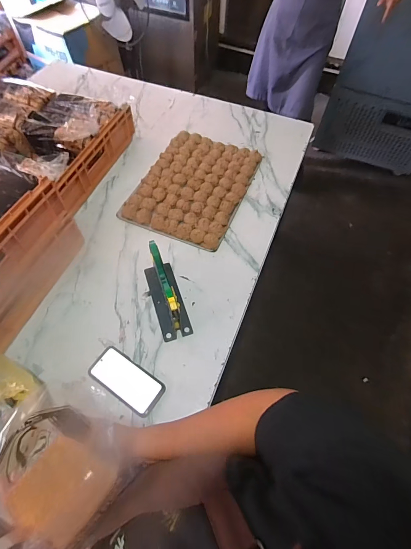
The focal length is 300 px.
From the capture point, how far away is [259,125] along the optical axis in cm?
116.7

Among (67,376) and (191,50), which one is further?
(191,50)

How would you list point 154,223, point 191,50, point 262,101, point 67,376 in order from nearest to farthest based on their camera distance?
point 67,376 < point 154,223 < point 262,101 < point 191,50

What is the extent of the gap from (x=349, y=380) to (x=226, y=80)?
2066 millimetres

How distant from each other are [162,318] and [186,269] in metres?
0.155

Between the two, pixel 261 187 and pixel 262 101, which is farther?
pixel 262 101

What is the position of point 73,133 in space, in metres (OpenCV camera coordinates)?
(-0.391, -0.416, 0.895)

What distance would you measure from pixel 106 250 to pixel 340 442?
144.3 centimetres

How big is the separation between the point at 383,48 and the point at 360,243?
3.192 feet

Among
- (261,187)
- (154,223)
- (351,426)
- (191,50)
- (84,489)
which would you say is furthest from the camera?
(191,50)

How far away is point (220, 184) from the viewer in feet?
3.206

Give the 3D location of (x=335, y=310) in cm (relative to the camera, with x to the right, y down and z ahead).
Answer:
(77.9, 21.5, 181.3)

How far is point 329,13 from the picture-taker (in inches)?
49.45

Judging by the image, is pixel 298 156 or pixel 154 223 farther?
pixel 298 156

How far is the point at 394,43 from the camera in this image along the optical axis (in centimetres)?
140.0

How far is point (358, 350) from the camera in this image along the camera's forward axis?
5.319 feet

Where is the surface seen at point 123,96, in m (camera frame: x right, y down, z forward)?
(-0.272, -0.587, 1.002)

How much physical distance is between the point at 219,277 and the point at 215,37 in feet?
7.668

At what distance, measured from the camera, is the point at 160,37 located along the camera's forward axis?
199.0 centimetres

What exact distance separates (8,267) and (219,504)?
627mm

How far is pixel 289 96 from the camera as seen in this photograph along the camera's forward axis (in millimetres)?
1521

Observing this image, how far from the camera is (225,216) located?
903mm

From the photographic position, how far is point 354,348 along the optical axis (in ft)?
5.429
